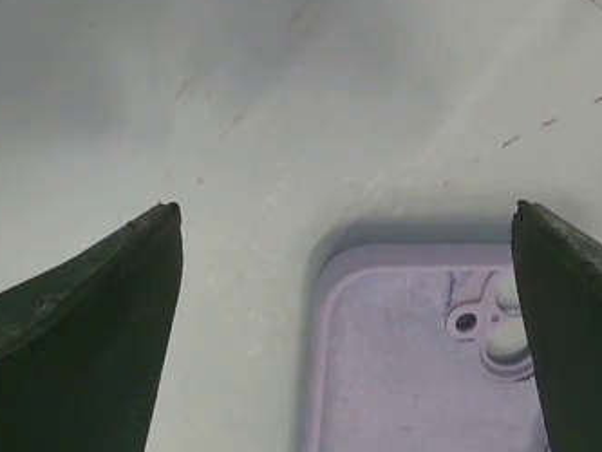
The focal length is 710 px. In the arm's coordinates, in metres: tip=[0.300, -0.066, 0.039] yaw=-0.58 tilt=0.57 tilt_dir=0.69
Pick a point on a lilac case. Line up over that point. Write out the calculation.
Lilac case: at (427, 451)
Where the gripper would land: (319, 155)
Error right in the image ~ 0.034 m
Error up in the image ~ -0.107 m
Image right, in the arm's axes = (cos(yaw), sin(yaw)) = (cos(-0.58), sin(-0.58)) = (0.836, -0.548)
Image up, in the arm's axes = (-sin(yaw), cos(yaw)) = (0.548, 0.836)
Move = error right * image right + error up * image up = 0.034 * (0.836, -0.548) + (-0.107) * (0.548, 0.836) = (-0.030, -0.108) m
Goal = tip + move = (0.300, -0.066) + (-0.030, -0.108) = (0.270, -0.174) m
Distance to move = sqrt((-0.030)**2 + (-0.108)**2) = 0.112 m
Lined up before the move (within 0.02 m)? 0.112 >= 0.02, so no
